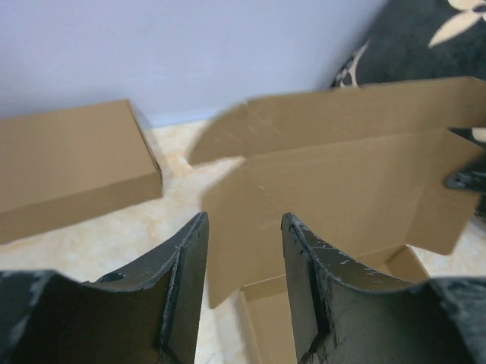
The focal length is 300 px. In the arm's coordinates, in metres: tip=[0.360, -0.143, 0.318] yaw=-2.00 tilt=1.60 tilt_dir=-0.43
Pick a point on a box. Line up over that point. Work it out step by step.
Box: pixel (77, 164)
Spot straight below the gripper: (217, 353)
Offset right in the picture ≈ -0.226 m
Offset up in the picture ≈ 0.219 m
Picture right, in the arm's axes = (cos(yaw), sin(yaw)) = (cos(-2.00), sin(-2.00)) = (-0.416, -0.909)
Picture up, in the arm's axes = (-sin(yaw), cos(yaw)) = (0.909, -0.416)
Move = offset right × picture right + offset up × picture up = -0.226 × (-0.416, -0.909) + 0.219 × (0.909, -0.416) = (0.293, 0.114) m
Target = tip + move = (0.360, -0.143) + (0.293, 0.114) = (0.653, -0.029) m
Length of the move = √(0.293² + 0.114²) = 0.314 m
Lined up before the move (within 0.02 m)? 0.314 ≥ 0.02, so no
